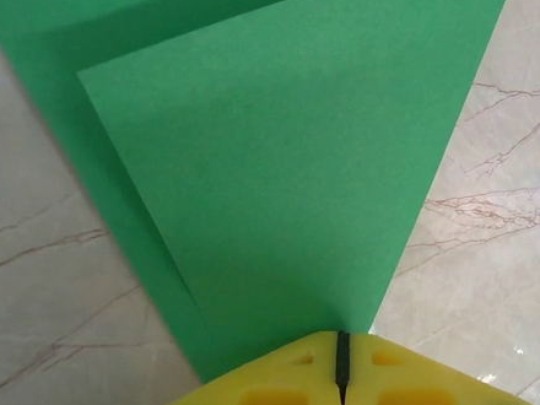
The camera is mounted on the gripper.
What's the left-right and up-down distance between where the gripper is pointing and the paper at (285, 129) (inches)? left 0.4, up 1.7
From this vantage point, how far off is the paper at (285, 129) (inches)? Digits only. 3.3
